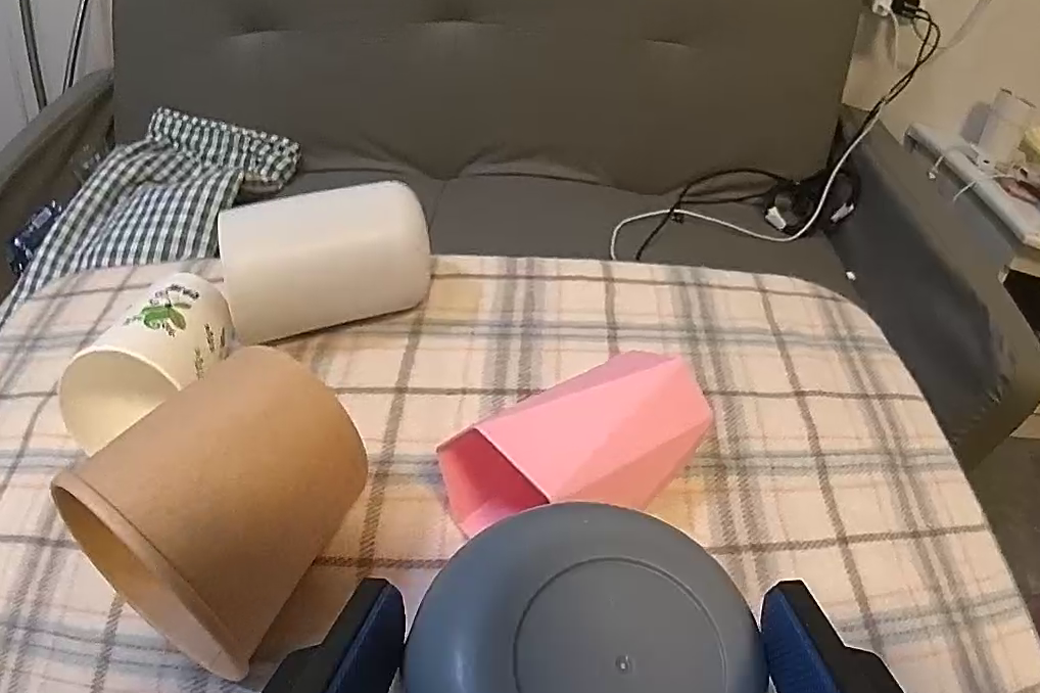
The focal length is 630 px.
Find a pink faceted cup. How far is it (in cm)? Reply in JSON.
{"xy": [585, 439], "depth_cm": 20.6}
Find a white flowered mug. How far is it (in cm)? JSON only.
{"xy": [151, 362], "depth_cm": 19.5}
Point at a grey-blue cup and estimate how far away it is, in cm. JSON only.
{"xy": [596, 689], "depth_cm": 9.2}
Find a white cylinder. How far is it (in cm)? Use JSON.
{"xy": [325, 260], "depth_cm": 26.8}
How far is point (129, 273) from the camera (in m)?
0.320
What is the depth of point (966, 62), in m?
0.840
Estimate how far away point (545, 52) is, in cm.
74.5
